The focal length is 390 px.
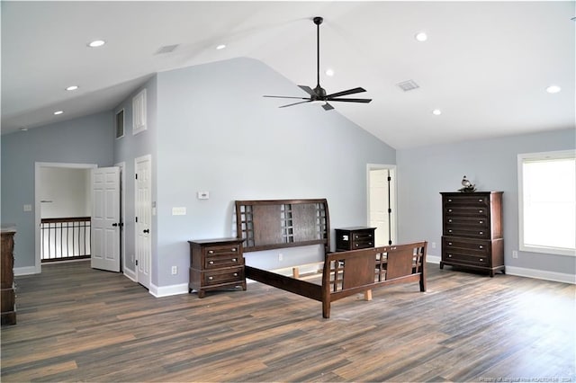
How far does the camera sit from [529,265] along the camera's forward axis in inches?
264

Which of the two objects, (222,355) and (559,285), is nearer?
(222,355)

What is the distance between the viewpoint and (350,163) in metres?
7.89

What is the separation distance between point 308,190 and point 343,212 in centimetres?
99

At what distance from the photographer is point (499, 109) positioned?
613 centimetres

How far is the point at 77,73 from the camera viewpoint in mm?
4164

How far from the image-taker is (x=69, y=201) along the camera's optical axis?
32.9 ft

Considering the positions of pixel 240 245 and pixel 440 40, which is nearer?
pixel 440 40

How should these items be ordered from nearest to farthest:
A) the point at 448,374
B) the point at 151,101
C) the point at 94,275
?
the point at 448,374, the point at 151,101, the point at 94,275

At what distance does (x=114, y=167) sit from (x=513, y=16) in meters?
6.71

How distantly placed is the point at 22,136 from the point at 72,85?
3.37m

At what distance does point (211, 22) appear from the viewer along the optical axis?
3.81 metres

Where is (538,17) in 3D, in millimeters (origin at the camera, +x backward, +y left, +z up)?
(-4137, -2679, 1861)

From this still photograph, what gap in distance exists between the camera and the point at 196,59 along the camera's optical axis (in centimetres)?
550

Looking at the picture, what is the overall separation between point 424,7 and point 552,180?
4.13 m

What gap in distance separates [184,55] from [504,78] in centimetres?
431

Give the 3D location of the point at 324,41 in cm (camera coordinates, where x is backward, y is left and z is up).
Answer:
(-551, -52, 213)

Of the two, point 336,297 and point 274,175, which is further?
point 274,175

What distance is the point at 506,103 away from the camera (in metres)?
5.93

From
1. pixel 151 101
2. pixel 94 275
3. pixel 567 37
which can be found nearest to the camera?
pixel 567 37

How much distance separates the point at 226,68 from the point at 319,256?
12.3ft

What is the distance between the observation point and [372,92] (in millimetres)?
6570

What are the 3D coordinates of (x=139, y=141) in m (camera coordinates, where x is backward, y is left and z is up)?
(-6.39, 2.46, 0.82)
